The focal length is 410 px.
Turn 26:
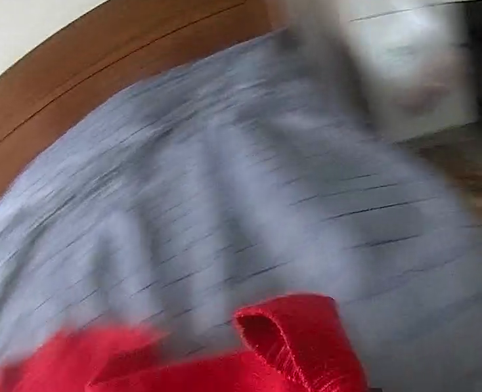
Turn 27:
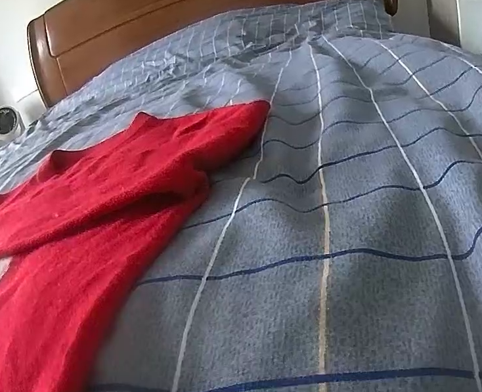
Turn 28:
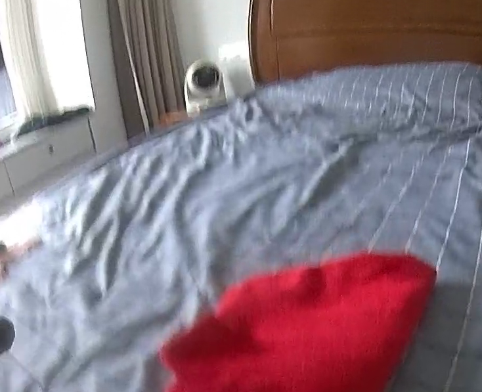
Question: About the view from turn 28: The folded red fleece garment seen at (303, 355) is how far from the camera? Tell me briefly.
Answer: That's 0.31 meters.

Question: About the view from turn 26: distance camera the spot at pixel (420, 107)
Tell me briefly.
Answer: I'd estimate 1.51 meters.

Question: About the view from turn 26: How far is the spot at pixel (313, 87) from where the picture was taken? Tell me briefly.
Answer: Looks like 1.12 meters.

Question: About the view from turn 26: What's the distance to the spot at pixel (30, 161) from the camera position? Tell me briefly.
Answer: Estimated at 1.86 meters.

